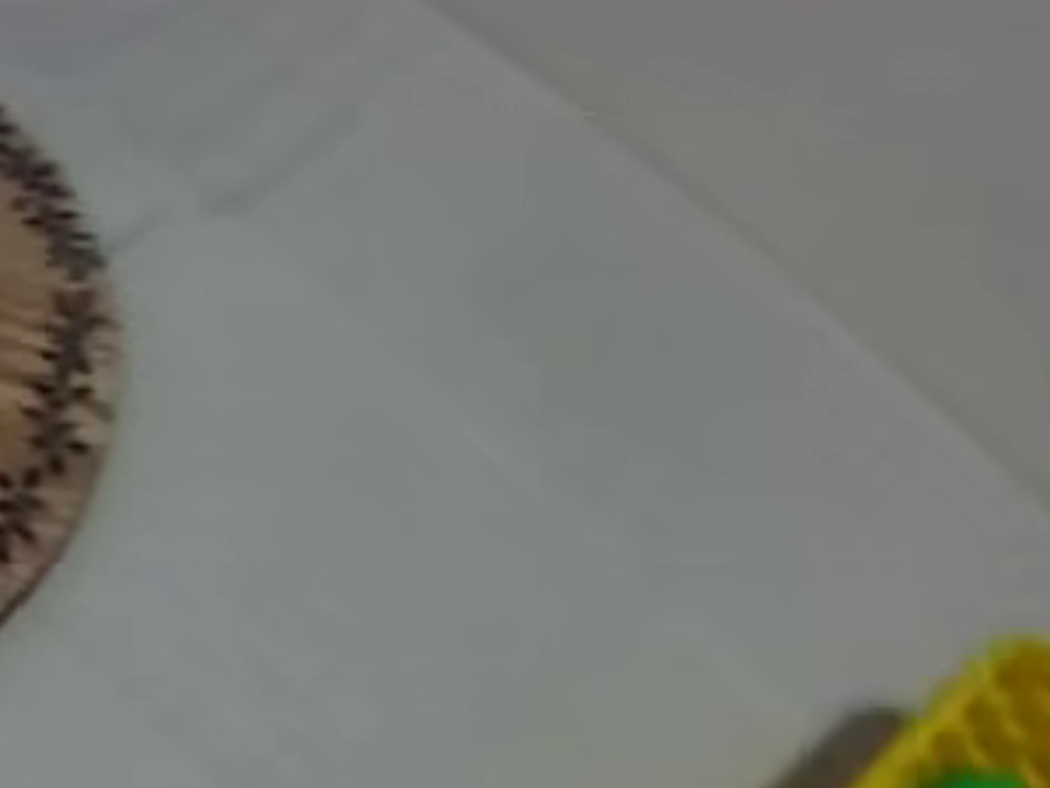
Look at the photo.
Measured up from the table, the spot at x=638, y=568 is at 0.0 centimetres.
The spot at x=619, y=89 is 1.7 centimetres above the table.
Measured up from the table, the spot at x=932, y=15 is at 14.2 centimetres.
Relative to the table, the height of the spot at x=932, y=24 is 13.9 centimetres.
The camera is 40.4 centimetres above the table.
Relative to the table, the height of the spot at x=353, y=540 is 0.0 centimetres.
